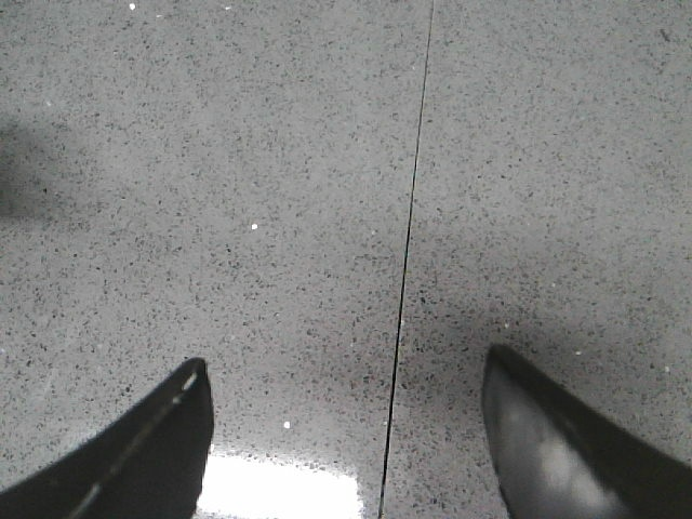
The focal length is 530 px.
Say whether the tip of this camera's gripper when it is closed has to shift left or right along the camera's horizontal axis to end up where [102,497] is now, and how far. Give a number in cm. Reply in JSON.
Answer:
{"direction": "left", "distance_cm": 3.3}

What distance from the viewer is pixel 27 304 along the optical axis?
35.6cm

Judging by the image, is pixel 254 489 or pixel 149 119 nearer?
pixel 254 489

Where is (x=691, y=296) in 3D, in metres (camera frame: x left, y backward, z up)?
(-0.220, -0.339, -0.031)

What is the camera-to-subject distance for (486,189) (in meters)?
0.364

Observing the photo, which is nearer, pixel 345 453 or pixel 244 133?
pixel 345 453

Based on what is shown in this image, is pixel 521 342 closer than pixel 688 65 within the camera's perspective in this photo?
Yes

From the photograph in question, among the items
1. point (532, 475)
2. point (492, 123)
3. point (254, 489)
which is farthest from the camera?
point (492, 123)

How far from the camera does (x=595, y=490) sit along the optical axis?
0.224 ft

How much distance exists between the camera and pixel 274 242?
14.16 inches

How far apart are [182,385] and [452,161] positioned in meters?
0.304

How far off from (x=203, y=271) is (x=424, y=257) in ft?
0.483

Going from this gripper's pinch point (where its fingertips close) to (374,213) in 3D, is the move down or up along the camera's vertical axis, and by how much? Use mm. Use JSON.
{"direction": "up", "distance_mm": 55}

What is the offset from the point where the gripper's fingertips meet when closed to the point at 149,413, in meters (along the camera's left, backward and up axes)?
(0.035, 0.028, 0.004)

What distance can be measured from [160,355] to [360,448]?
0.139 m

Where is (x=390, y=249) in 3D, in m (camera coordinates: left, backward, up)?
(-0.032, -0.355, -0.001)

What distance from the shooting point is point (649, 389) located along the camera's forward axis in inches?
12.78

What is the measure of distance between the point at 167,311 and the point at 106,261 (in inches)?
2.22

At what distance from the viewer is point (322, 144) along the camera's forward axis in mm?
378

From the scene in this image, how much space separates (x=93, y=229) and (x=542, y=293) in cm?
30.3

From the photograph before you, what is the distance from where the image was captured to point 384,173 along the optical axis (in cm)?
37.0

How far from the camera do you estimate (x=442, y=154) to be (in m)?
0.372

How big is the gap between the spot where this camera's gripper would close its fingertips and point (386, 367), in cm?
22.4

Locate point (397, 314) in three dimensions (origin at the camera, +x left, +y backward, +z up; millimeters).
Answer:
(-35, -343, -43)

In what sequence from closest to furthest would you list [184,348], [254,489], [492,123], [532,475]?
[532,475] → [254,489] → [184,348] → [492,123]

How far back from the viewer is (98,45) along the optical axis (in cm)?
40.7

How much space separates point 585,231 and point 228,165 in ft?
0.807
